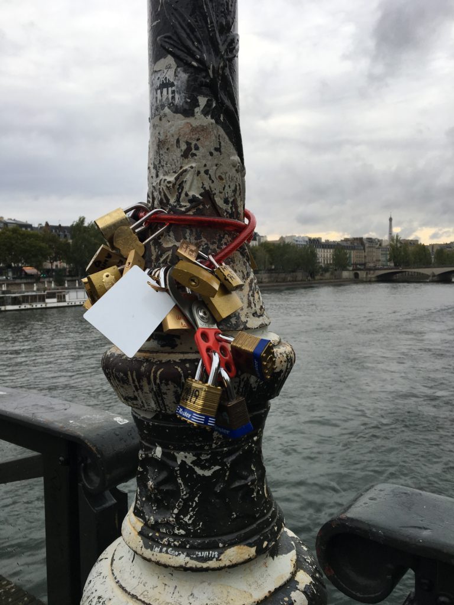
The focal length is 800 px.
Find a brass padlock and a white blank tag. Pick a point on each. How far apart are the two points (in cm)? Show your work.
Brass padlock: pixel (201, 396), depth ≈ 77.1 cm
White blank tag: pixel (129, 311), depth ≈ 80.0 cm
Gap across the image ≈ 10.9 cm
Depth gap = 80.0 − 77.1 = 2.9 cm
Total distance = √(gap across the image² + depth gap²) = √(10.9² + 2.9²) = 11.3 cm
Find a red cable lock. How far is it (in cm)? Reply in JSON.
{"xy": [211, 225], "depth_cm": 85.8}
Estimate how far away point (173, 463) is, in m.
0.848
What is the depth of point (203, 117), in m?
0.859
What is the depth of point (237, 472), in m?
0.863
